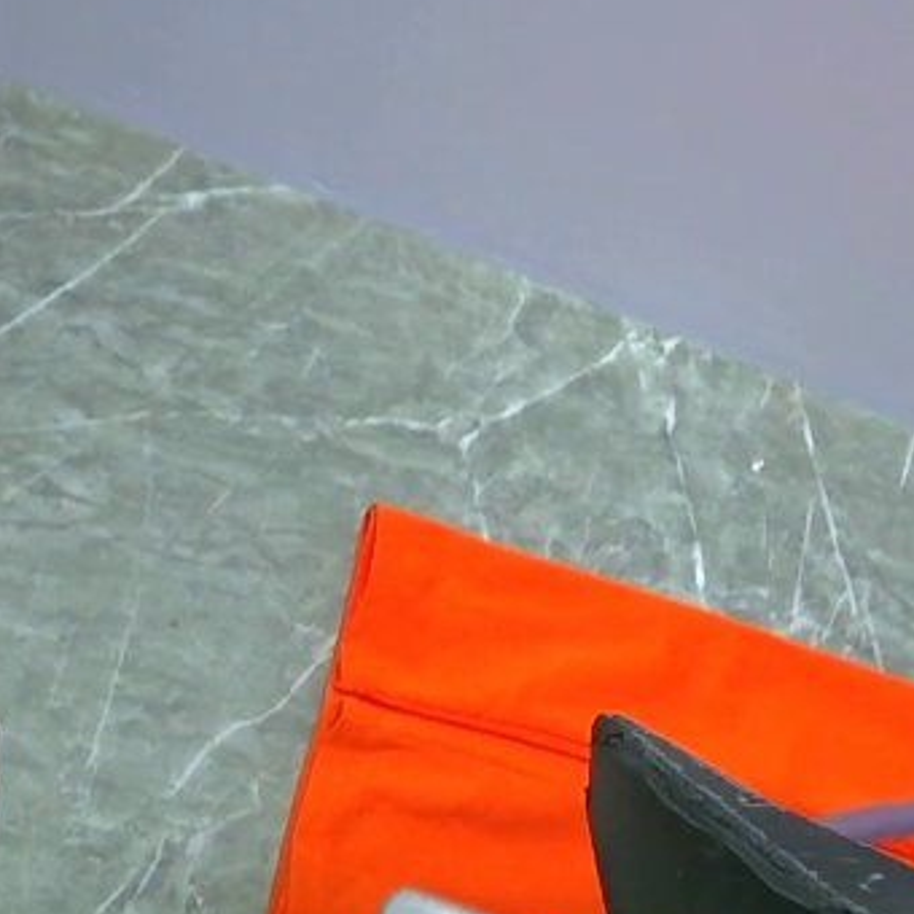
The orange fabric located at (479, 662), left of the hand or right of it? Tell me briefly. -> Right, as far as I can tell.
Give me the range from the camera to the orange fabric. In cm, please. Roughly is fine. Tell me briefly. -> Somewhere near 49 centimetres.
